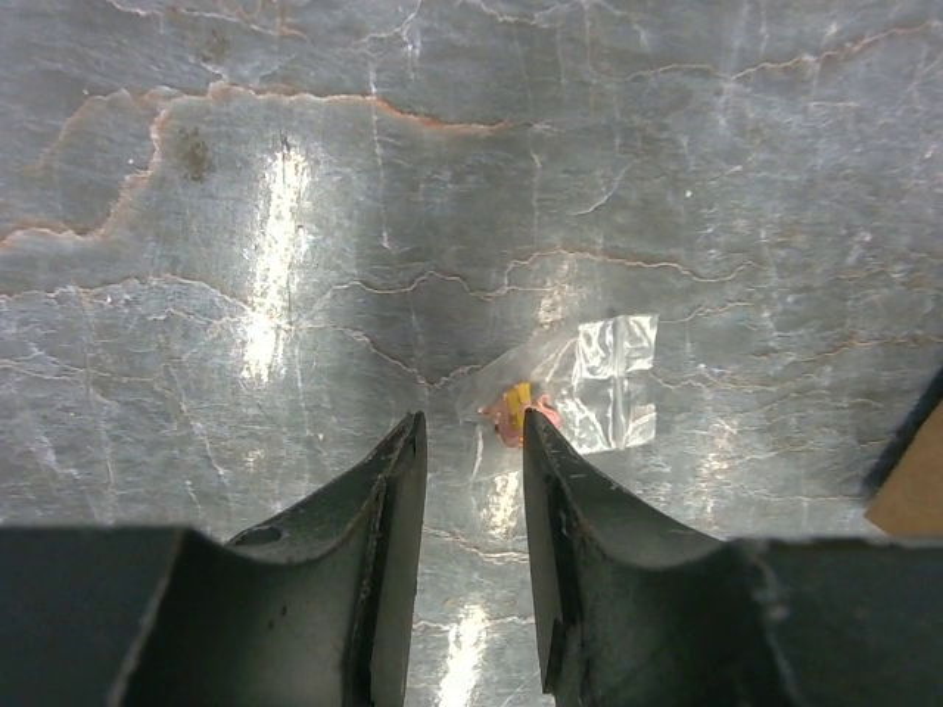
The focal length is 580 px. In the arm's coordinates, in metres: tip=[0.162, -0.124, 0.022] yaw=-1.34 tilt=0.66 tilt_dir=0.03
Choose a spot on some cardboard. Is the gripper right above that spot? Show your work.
Cardboard: pixel (908, 501)
Going straight down, the gripper lands at: (464, 412)
Error right in the image ≈ 0.136 m
Error up in the image ≈ -0.032 m
Image right, in the arm's axes = (cos(yaw), sin(yaw)) = (cos(-1.34), sin(-1.34)) = (0.229, -0.973)
Image up, in the arm's axes = (-sin(yaw), cos(yaw)) = (0.973, 0.229)
Move = error right * image right + error up * image up = 0.136 * (0.229, -0.973) + (-0.032) * (0.973, 0.229) = (0.000, -0.140) m
New position = tip + move = (0.162, -0.124) + (0.000, -0.140) = (0.162, -0.264) m
Length of the move = sqrt(0.000^2 + (-0.140)^2) = 0.140 m
Lined up (within 0.02 m)? 0.140 >= 0.02, so no
